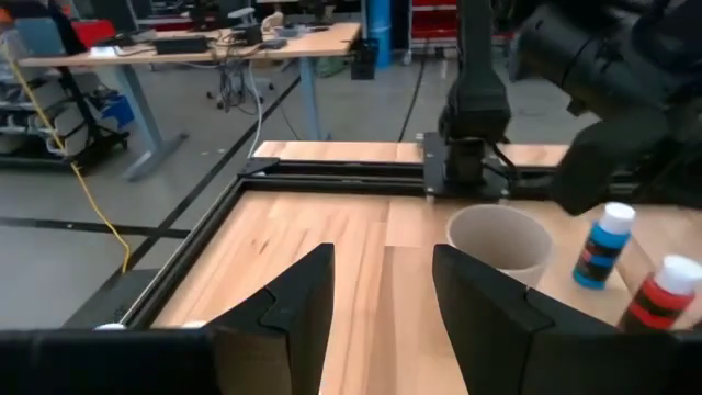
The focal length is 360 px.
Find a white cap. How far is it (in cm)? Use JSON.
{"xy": [615, 223], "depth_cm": 34.9}
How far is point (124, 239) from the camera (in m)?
1.83
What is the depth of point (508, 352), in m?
0.07
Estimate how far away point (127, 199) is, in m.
2.13
